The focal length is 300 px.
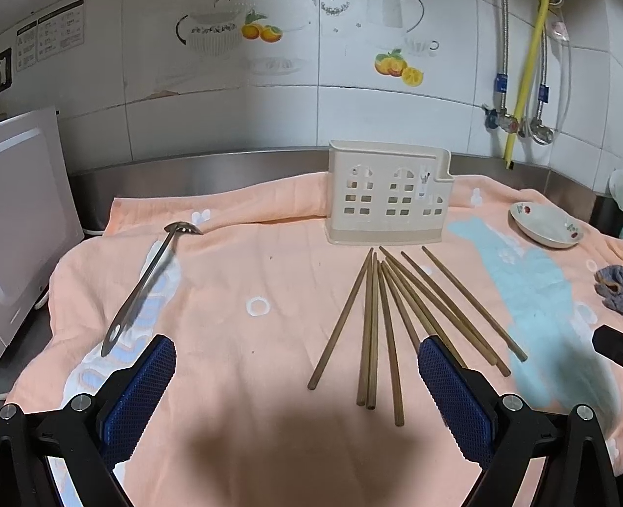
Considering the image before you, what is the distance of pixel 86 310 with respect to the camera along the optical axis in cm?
26.0

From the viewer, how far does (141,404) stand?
75mm

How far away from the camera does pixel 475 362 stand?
254 mm

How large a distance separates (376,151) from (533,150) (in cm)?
53.6

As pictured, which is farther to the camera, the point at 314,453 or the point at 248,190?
the point at 248,190

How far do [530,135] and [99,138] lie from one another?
88.9cm

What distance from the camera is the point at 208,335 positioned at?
27.6cm

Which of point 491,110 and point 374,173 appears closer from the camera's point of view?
point 374,173

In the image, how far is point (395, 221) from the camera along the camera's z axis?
0.429 meters

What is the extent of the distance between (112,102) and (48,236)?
24.4 cm

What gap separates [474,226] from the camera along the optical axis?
20.53 inches

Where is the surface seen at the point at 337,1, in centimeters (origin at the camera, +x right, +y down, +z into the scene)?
(4.9, -41.1, 36.6)

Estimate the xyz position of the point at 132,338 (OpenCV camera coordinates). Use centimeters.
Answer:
(-18.4, 8.8, 26.5)

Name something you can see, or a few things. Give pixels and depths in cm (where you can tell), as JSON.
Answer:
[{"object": "metal ladle", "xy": [147, 280], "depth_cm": 33.9}, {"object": "white microwave", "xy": [0, 231]}]

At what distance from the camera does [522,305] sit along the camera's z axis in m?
0.324

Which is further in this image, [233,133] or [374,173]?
[233,133]

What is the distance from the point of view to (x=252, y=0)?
34.4cm

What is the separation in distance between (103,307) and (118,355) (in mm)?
70
